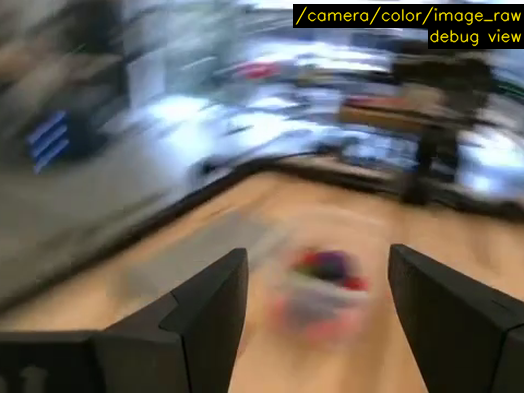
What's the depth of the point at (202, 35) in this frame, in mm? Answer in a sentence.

From the lens, the point at (202, 35) is about 2417 mm away.

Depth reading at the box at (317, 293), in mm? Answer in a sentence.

As far as I can tell, the box at (317, 293) is 342 mm from the camera.

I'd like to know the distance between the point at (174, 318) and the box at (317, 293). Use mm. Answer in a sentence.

The direct distance between the point at (174, 318) and the box at (317, 293) works out to 296 mm.

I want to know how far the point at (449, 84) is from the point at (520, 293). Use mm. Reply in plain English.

Straight-line distance, the point at (449, 84) to the point at (520, 293): 344 mm.

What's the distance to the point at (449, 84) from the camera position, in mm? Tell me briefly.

The point at (449, 84) sits 568 mm from the camera.

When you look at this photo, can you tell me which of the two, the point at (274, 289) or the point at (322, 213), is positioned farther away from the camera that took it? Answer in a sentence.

When the point at (274, 289) and the point at (322, 213) are compared by camera distance, the farther is the point at (322, 213).

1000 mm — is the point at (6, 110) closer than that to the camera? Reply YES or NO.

NO

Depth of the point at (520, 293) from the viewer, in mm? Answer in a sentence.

The camera is separated from the point at (520, 293) by 479 mm.

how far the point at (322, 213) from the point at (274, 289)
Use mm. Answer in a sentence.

A straight line from the point at (322, 213) to the point at (274, 289) would be 265 mm long.

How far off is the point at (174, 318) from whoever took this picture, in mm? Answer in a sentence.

From where the picture was taken, the point at (174, 318) is about 64 mm away.

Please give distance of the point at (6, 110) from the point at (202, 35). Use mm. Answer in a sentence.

The segment joining the point at (6, 110) and the point at (202, 35) has a length of 1257 mm.

